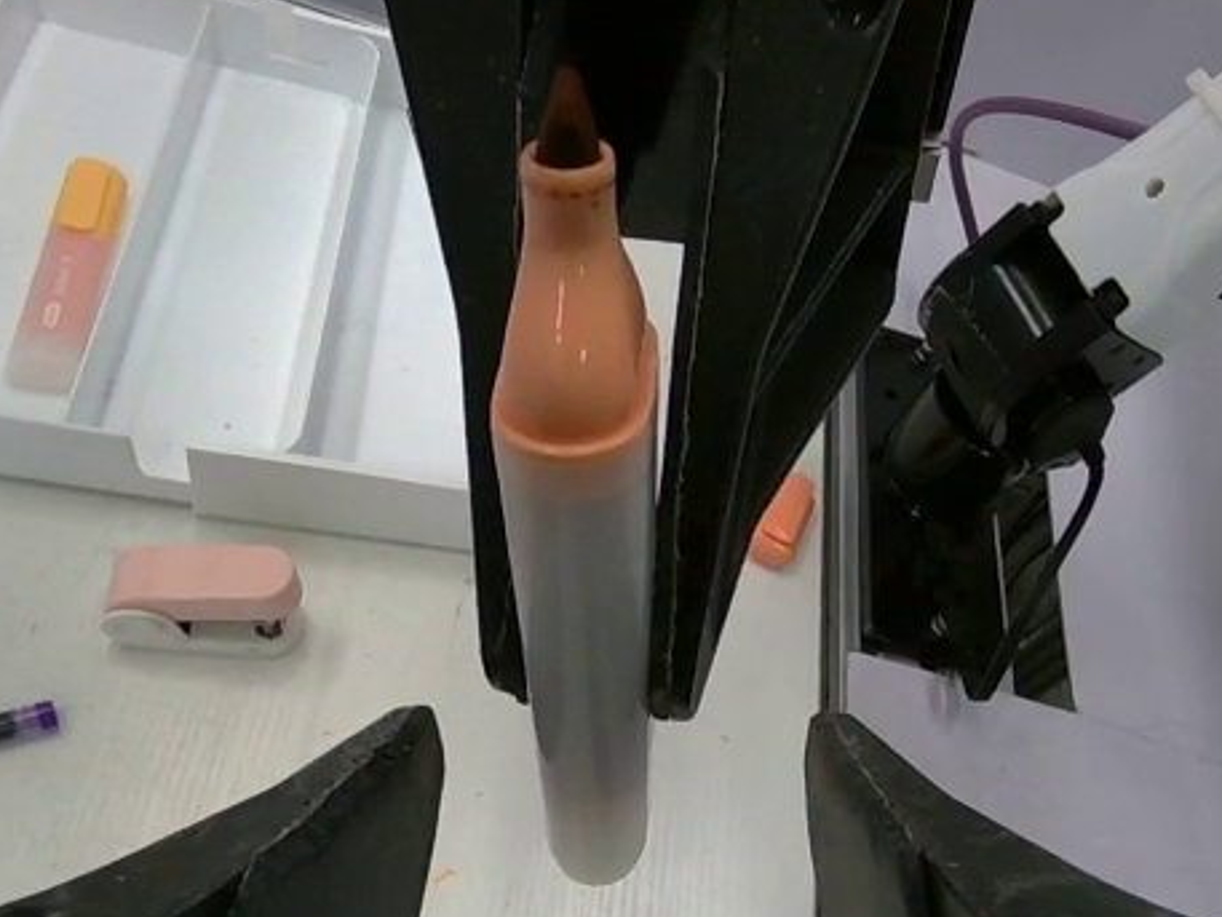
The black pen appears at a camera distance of 0.34m.
